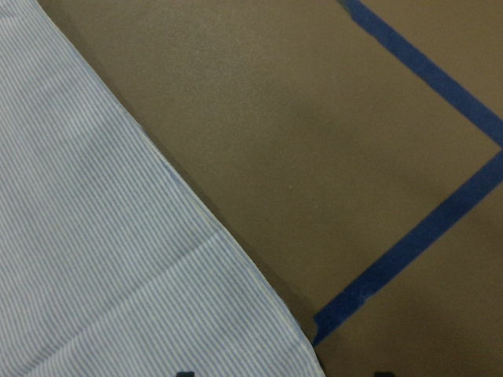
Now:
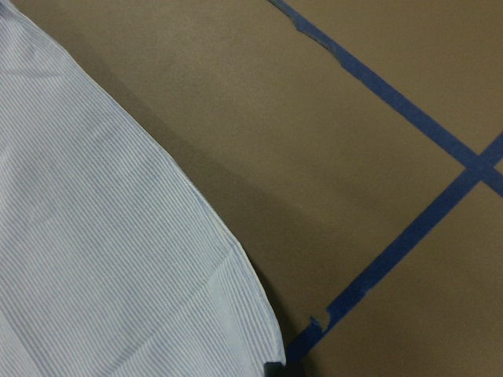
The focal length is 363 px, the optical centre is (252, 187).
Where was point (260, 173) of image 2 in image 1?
[243, 144]
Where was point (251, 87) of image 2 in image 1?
[241, 40]
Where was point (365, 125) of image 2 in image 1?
[378, 90]
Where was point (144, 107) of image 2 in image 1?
[110, 59]
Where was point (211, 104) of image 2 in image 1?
[190, 59]
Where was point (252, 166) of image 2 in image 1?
[234, 134]
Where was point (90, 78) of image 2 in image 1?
[51, 23]
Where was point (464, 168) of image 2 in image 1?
[499, 148]
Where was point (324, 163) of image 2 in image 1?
[323, 135]
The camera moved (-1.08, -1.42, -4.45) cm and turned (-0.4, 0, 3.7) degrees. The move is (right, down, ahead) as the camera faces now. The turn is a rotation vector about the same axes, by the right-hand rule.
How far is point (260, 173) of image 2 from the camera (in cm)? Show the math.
Match in image 1: (243, 144)
Lens distortion: small
Corrected for the turn = (243, 144) rotated by (0.4, 0, -3.7) degrees = (240, 142)
Parallax in y = 142 − 173 = -31 px
Pixels from centre = 142 − 187 = -45 px
Depth = (focal length × move down − pixels from centre × move ahead) ÷ parallax = (363 × (-1.42) − (-45) × (-4.45)) ÷ (-31) = (-515.46 − 200.25) ÷ (-31) = -715.71 ÷ (-31) = 23.1 cm
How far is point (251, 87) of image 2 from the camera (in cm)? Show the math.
Match in image 1: (241, 40)
Lens distortion: small
Corrected for the turn = (241, 40) rotated by (0.4, 0, -3.7) degrees = (231, 38)
Parallax in y = 38 − 87 = -49 px
Pixels from centre = 38 − 187 = -149 px
Depth = (focal length × move down − pixels from centre × move ahead) ÷ parallax = (363 × (-1.42) − (-149) × (-4.45)) ÷ (-49) = (-515.46 − 663.05) ÷ (-49) = -1178.51 ÷ (-49) = 24.1 cm
